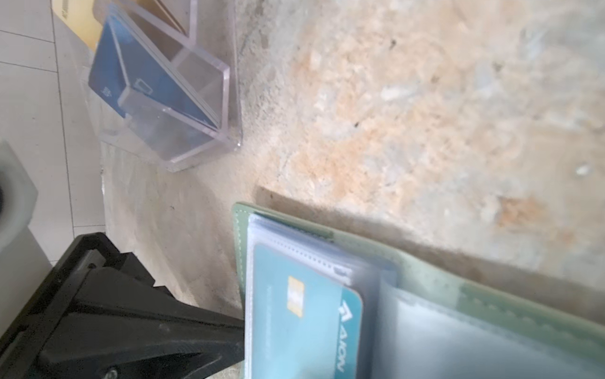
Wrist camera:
[request] Need depth of the spot at pixel (412, 106) from the camera.
[reply] About 8.4 cm.
[request] Depth to the spot at pixel (488, 358), please.
[reply] About 6.2 cm.
[request] If you measured from the camera, would the spot at pixel (230, 62) or the spot at pixel (546, 194) be closer?
[reply] Pretty sure it's the spot at pixel (546, 194).
[request] What's the camera depth reading for the spot at pixel (334, 301)?
[reply] 8.5 cm.
[request] depth of the spot at pixel (292, 92)
[reply] It's roughly 12.4 cm from the lens.
